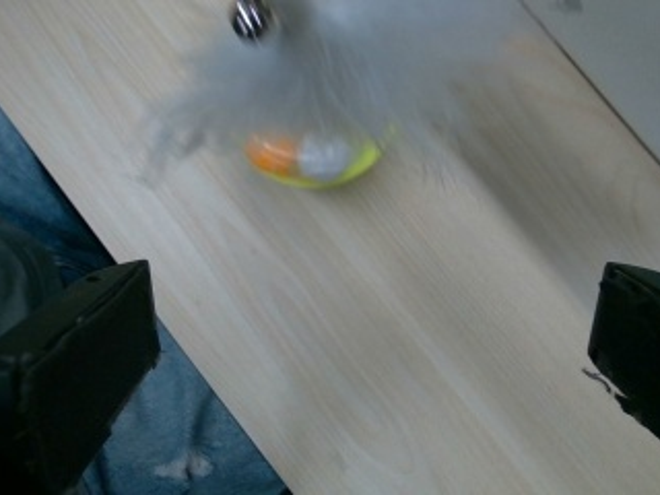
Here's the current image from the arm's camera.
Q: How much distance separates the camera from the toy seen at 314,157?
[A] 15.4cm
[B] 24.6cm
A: B
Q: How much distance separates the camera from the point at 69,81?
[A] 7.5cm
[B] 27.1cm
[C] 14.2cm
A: B
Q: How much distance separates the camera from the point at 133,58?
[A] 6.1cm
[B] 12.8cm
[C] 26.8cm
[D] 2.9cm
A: C
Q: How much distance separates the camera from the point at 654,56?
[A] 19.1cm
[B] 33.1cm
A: A
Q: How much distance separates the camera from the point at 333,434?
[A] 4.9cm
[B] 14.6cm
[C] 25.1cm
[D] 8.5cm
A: C
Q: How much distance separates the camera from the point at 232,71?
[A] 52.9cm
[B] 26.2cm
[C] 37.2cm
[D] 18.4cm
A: B
